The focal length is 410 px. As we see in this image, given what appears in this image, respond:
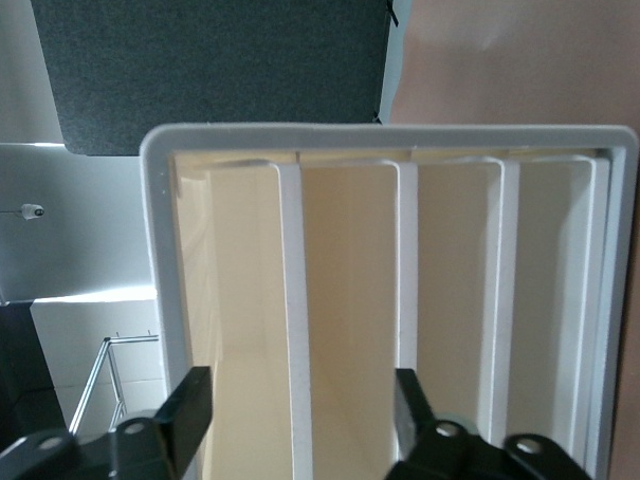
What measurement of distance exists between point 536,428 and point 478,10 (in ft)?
1.31

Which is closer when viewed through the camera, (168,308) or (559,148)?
(168,308)

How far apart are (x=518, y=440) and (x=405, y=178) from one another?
152 mm

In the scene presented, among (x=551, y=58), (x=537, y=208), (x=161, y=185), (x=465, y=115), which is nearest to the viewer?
(x=161, y=185)

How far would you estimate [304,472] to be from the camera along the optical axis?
0.796ft

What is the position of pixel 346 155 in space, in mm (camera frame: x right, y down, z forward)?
(14, -45, 219)

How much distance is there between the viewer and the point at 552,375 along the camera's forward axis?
0.30 m

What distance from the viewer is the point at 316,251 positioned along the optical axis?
0.798ft

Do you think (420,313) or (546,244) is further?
(546,244)

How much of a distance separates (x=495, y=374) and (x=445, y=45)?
391 millimetres

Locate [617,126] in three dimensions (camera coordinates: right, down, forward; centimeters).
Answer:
(18.4, -7.0, 24.9)

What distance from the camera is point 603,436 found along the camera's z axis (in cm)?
28.2

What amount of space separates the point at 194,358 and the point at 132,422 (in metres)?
0.11

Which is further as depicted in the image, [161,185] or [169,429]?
[161,185]

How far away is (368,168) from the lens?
0.23 metres

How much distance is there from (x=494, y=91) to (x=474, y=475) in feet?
1.26

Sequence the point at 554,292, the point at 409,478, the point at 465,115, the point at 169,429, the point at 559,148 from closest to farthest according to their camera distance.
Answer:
the point at 409,478
the point at 169,429
the point at 559,148
the point at 554,292
the point at 465,115

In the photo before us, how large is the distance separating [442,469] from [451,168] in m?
0.19

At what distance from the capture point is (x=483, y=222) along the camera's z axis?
10.42 inches

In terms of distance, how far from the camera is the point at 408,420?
12.5 centimetres

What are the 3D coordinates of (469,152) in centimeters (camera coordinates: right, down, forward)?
(8.6, -5.0, 23.5)

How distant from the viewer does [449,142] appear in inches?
8.75

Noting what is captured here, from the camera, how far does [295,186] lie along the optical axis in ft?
0.70
